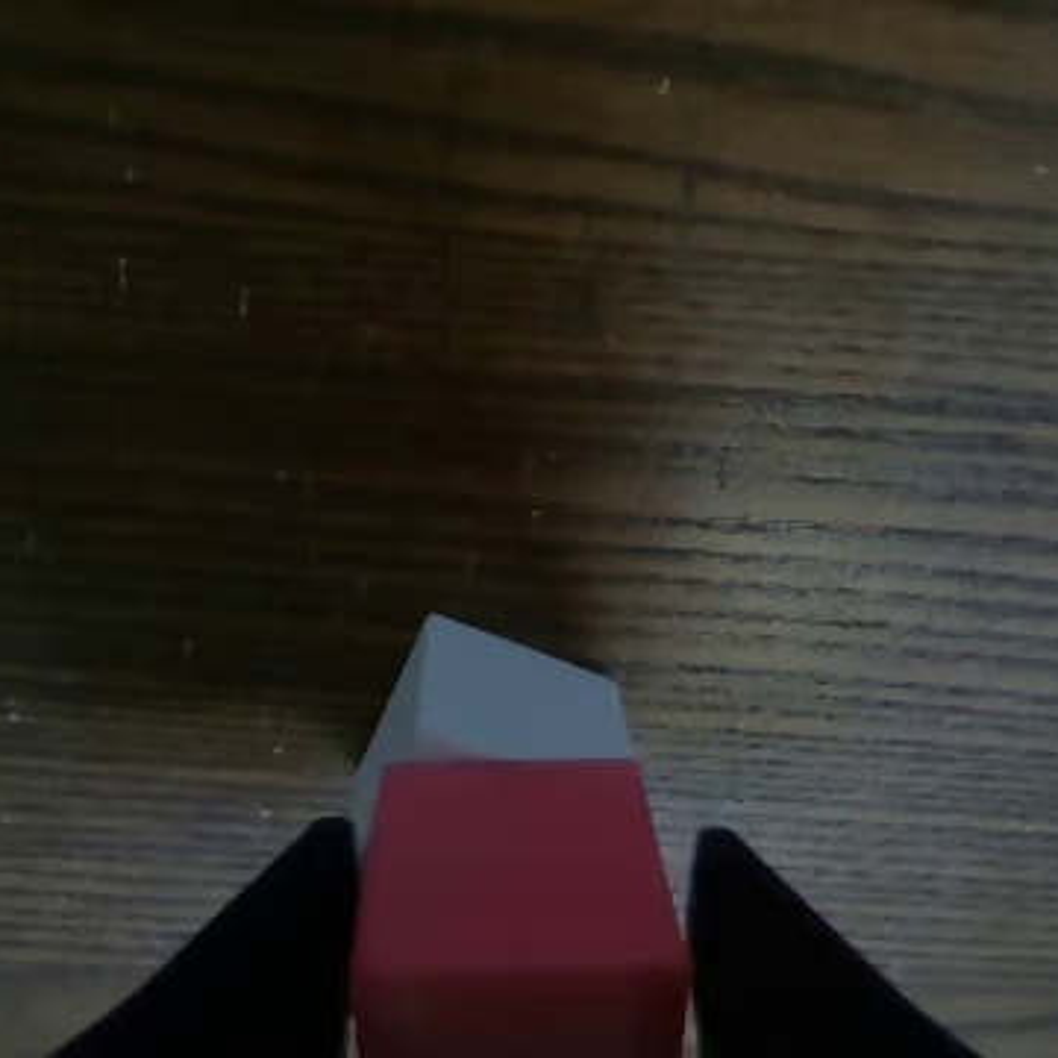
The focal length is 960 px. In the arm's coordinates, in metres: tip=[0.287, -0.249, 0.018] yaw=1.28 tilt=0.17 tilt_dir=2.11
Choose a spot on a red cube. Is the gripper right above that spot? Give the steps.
Red cube: pixel (509, 927)
Where the gripper would land: (501, 729)
Gap right in the picture ~ -0.001 m
Gap up in the picture ~ 0.012 m (as if seen from straight overhead; perspective puts the point's pixel below the landing spot)
Picture right, in the arm's axes = (cos(yaw), sin(yaw)) = (cos(1.28), sin(1.28)) = (0.287, 0.958)
Picture up, in the arm's axes = (-sin(yaw), cos(yaw)) = (-0.958, 0.287)
Move = gap right * picture right + gap up * picture up = -0.001 * (0.287, 0.958) + 0.012 * (-0.958, 0.287) = (-0.012, 0.002) m
Target = tip + move = (0.287, -0.249) + (-0.012, 0.002) = (0.275, -0.247) m
Length of the move = sqrt((-0.012)**2 + 0.002**2) = 0.012 m
Lined up (within 0.02 m)? 0.012 < 0.02, so yes
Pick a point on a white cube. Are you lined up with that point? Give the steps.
White cube: pixel (509, 700)
Where the gripper would land: (501, 729)
Gap right in the picture ~ 0.001 m
Gap up in the picture ~ 0.011 m
Picture right, in the arm's axes = (cos(yaw), sin(yaw)) = (cos(1.28), sin(1.28)) = (0.287, 0.958)
Picture up, in the arm's axes = (-sin(yaw), cos(yaw)) = (-0.958, 0.287)
Move = gap right * picture right + gap up * picture up = 0.001 * (0.287, 0.958) + 0.011 * (-0.958, 0.287) = (-0.010, 0.004) m
Target = tip + move = (0.287, -0.249) + (-0.010, 0.004) = (0.277, -0.245) m
Length of the move = sqrt((-0.010)**2 + 0.004**2) = 0.011 m
Lined up (within 0.02 m)? 0.011 < 0.02, so yes
